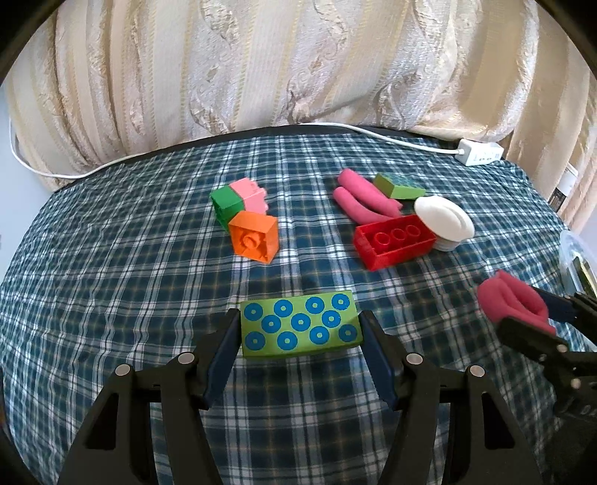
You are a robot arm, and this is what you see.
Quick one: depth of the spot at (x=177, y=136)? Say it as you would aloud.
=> thirty-five centimetres
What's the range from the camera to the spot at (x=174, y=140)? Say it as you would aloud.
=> thirty-five centimetres
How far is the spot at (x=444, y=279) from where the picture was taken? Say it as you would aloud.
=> sixteen centimetres
